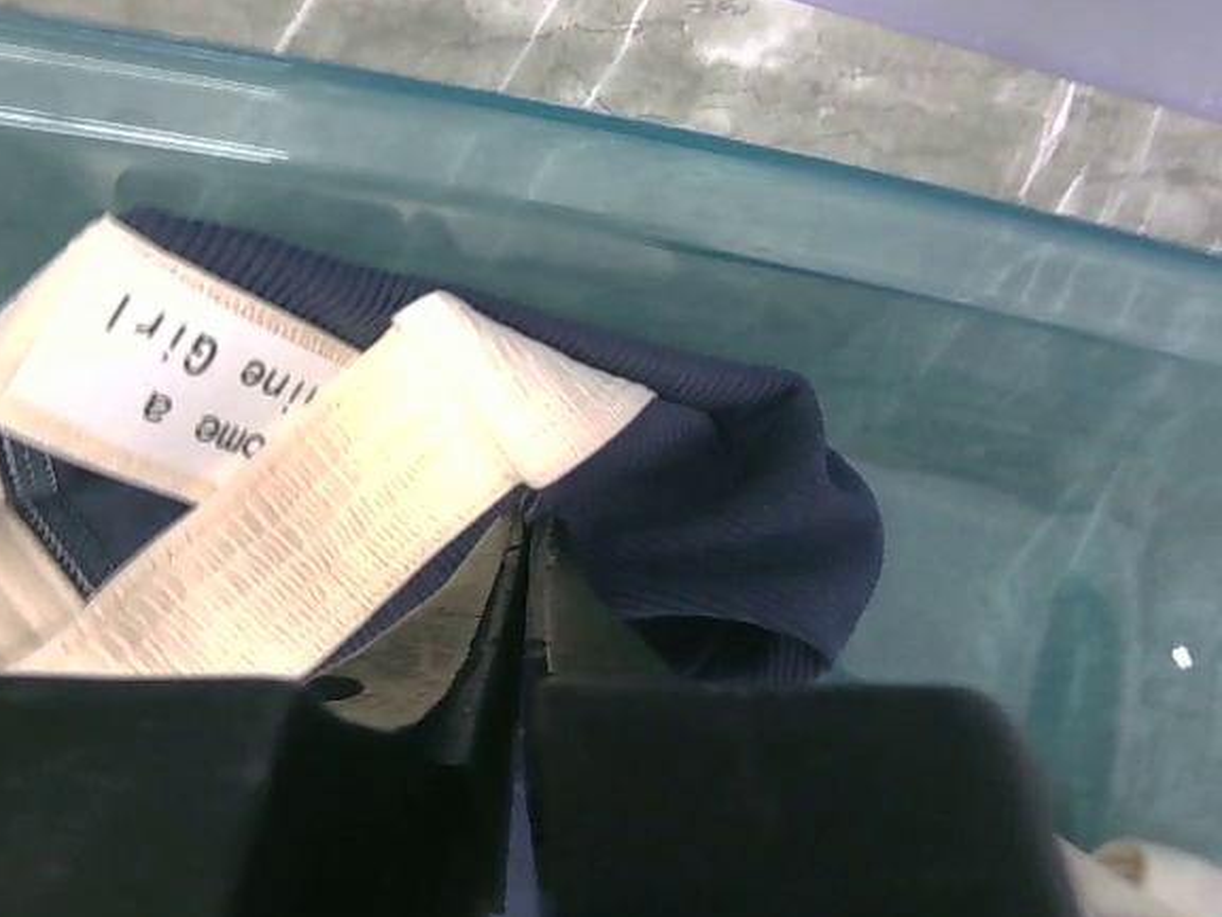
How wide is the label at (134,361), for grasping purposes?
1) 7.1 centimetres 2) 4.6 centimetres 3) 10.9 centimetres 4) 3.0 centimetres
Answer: 2)
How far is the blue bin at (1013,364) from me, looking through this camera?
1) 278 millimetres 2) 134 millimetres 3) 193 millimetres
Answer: 3)
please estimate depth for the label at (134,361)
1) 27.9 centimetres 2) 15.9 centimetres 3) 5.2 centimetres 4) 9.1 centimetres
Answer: 2)
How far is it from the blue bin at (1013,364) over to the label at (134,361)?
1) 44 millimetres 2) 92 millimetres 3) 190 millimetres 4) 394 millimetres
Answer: 3)
